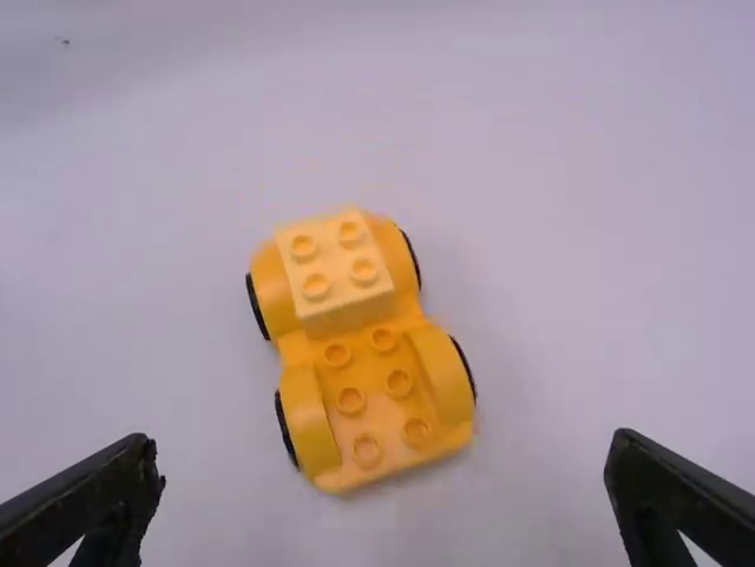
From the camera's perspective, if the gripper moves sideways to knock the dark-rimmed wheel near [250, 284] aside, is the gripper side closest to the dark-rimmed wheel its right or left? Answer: Left
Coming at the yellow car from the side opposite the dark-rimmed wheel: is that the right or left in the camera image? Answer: Right
